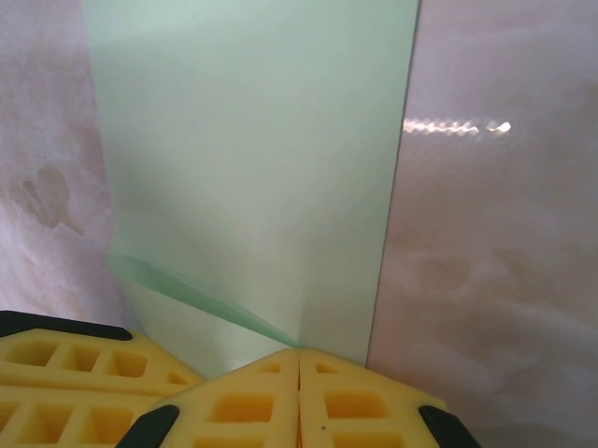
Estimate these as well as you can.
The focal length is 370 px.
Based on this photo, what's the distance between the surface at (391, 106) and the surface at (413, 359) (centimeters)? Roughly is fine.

roughly 5 cm

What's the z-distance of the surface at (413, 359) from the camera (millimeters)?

roughly 74 mm

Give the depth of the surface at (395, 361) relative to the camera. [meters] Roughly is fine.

roughly 0.08 m

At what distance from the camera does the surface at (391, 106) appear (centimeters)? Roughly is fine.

roughly 6 cm

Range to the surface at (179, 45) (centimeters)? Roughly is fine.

roughly 8 cm

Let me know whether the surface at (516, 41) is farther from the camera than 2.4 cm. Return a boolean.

true

